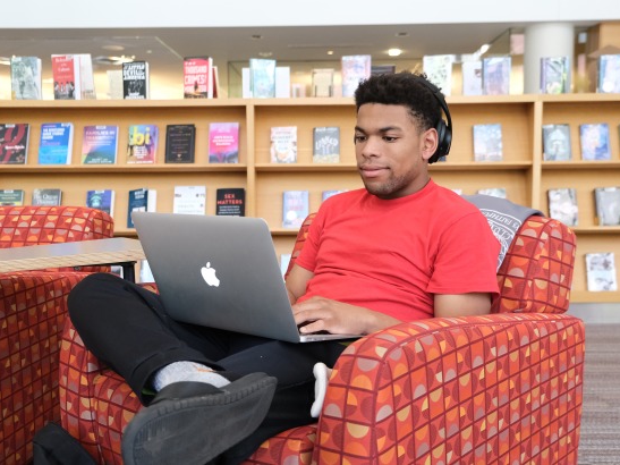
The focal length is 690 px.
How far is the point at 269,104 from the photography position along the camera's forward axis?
400cm

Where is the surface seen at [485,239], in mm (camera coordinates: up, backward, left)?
(-16, -1478, -373)

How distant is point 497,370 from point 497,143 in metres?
3.08

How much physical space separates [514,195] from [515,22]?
2010 mm

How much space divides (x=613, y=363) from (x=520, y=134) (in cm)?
152

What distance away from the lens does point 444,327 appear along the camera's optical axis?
3.79 ft

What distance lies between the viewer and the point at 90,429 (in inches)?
55.7

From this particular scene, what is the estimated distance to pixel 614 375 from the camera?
9.93 ft

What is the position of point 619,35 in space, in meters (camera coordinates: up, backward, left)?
(1.57, -5.56, -2.47)

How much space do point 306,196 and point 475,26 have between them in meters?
2.61

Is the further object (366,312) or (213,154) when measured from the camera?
(213,154)

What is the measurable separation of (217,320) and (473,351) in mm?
528

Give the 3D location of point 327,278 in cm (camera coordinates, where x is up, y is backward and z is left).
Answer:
(-11, -164, -4)

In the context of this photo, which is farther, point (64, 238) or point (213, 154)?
point (213, 154)

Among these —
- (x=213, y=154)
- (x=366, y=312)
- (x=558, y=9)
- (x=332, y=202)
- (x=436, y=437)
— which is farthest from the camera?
(x=558, y=9)

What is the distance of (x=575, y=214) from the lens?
13.7 feet

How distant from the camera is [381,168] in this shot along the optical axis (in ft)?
5.28

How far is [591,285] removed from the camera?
166 inches

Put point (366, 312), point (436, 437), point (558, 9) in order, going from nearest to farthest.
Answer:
point (436, 437) → point (366, 312) → point (558, 9)

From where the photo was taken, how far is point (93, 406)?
1.40m

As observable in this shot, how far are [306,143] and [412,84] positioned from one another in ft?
8.57

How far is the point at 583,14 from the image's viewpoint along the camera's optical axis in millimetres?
5410

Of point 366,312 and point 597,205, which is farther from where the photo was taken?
point 597,205
